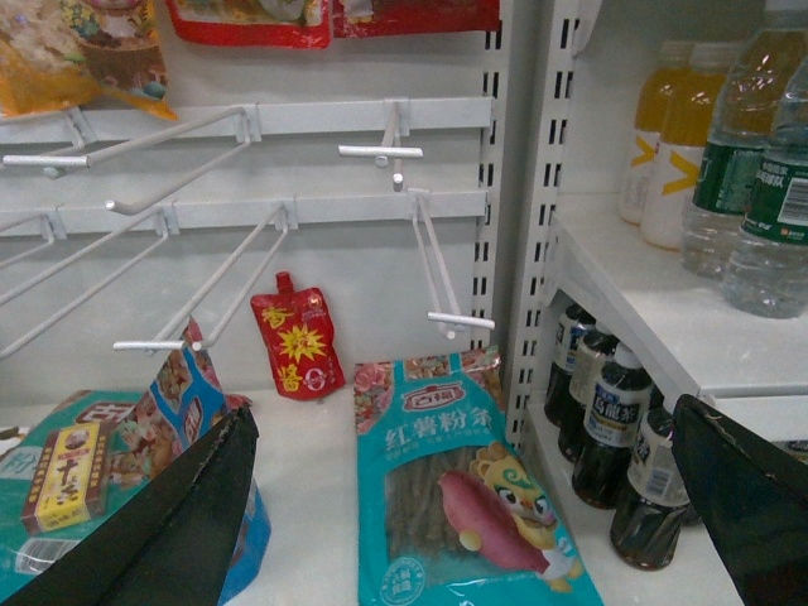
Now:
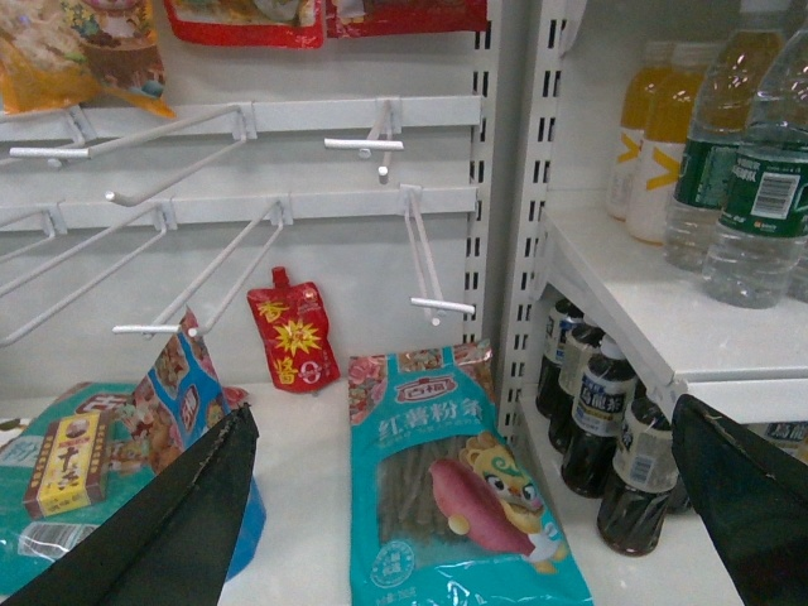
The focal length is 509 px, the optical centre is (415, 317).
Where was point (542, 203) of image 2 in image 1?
[552, 207]
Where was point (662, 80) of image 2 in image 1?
[679, 81]
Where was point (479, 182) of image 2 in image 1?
[488, 185]
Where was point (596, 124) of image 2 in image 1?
[609, 126]
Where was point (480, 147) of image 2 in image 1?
[490, 149]
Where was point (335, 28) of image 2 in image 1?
[342, 28]
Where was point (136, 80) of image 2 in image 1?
[138, 81]
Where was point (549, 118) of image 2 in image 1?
[561, 119]
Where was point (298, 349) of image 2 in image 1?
[303, 355]
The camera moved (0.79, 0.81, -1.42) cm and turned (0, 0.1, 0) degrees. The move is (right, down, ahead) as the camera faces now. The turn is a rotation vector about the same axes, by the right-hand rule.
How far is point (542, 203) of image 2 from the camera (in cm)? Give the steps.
Same point in image 1: (552, 207)
Lens distortion: small
Corrected for the turn = (552, 207) rotated by (0, -0.1, 0) degrees = (551, 207)
Disparity in x = 551 - 542 = 9 px, too small to triangulate
Estimated depth ≈ 63.2 cm
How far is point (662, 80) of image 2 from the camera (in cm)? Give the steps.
Same point in image 1: (679, 81)
Lens distortion: small
Corrected for the turn = (679, 81) rotated by (0, -0.1, 0) degrees = (678, 81)
Disparity in x = 678 - 662 = 16 px
Pixels from centre = 678 - 415 = 263 px
Depth = (focal length * move right - pixels from centre * move ahead) / disparity = (509 * 0.79 - 263 * (-1.42)) / 16 = (402.11 - (-373.46)) / 16 = 775.57 / 16 = 48.5 cm
